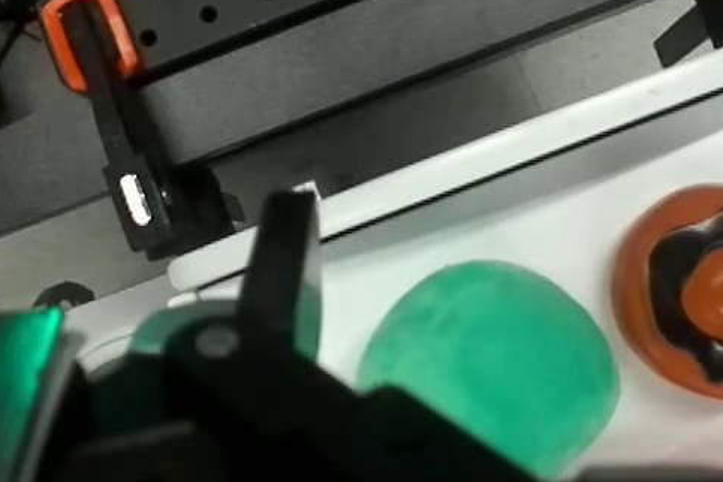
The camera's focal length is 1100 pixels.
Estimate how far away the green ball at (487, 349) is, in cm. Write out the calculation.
Real size ≈ 6.2 cm
Endpoints: (394, 304), (613, 411)
Apparent size = √((613 - 394)² + (411 - 304)²) = 244 px
Distance from the camera = focal length · real size / apparent size = 1100 · 6.2 / 244 = 28.0 cm
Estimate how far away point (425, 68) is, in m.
0.44
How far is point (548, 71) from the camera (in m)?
1.12
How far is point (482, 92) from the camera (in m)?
1.11
